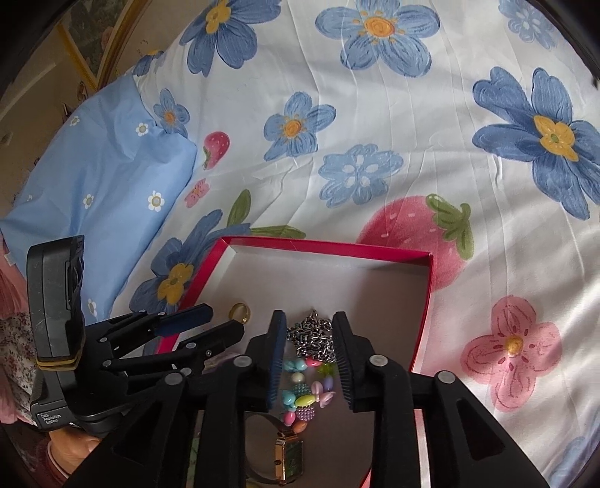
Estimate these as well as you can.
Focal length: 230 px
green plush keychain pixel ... No green plush keychain visible
